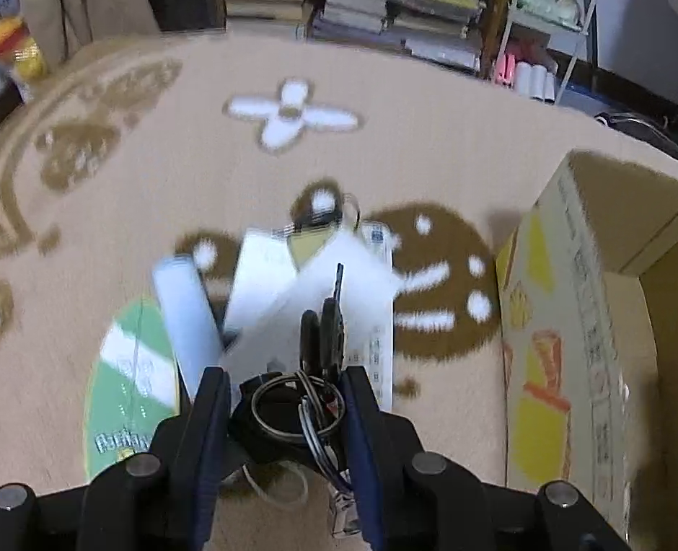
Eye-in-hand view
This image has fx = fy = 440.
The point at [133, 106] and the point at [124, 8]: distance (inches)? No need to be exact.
~29in
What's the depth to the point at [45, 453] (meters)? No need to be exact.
~0.21m
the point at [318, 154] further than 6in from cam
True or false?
true
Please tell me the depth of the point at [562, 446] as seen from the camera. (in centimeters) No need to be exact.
~18cm
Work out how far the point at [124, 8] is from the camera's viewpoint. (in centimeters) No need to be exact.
~84cm
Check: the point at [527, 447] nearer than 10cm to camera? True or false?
false
